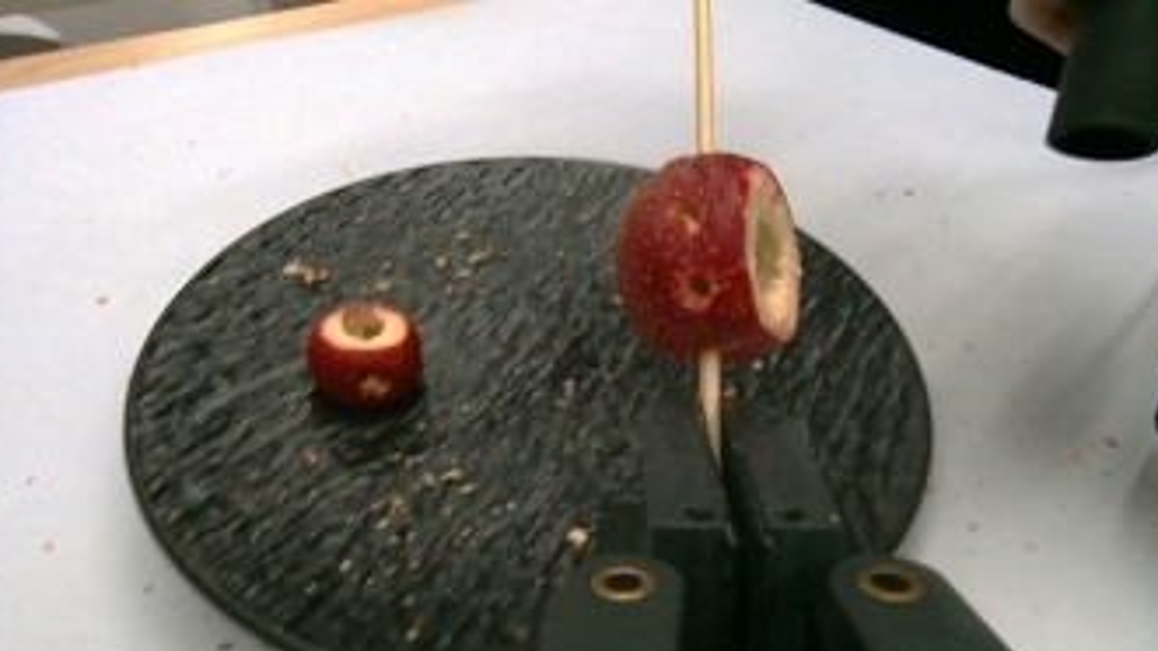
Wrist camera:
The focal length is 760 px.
Give your best guess for how wide the red cored fruit at pixel (x=708, y=236) is. Answer in a sentence.
I'd estimate 2.1 cm.

how far between the red cored fruit at pixel (x=708, y=236) and the round black slate plate at pixel (x=369, y=530)
Tell me briefly.
Roughly 12.1 cm in a straight line.

How far from the camera would you say the round black slate plate is? Answer in a sentence.
Its depth is about 17.1 cm.

